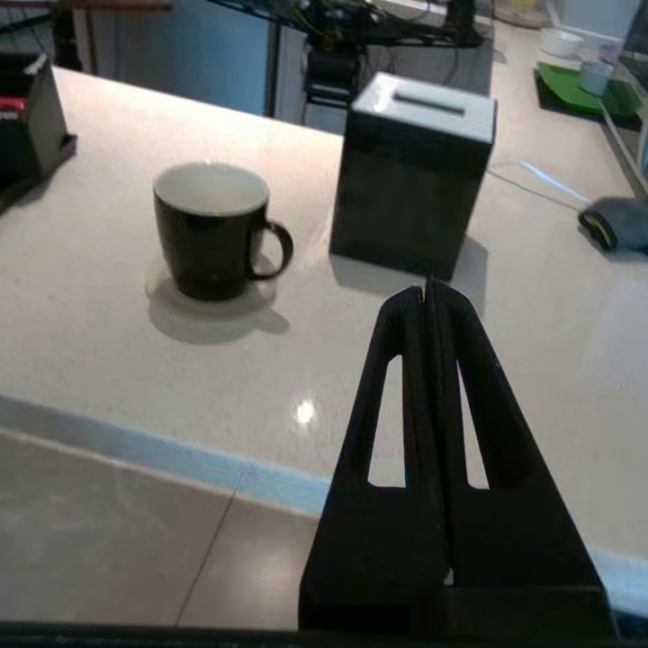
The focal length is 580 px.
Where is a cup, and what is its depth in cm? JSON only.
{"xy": [213, 229], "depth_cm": 44.1}
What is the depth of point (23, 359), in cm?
41.3
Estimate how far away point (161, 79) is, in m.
1.885
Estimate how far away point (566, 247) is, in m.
0.650
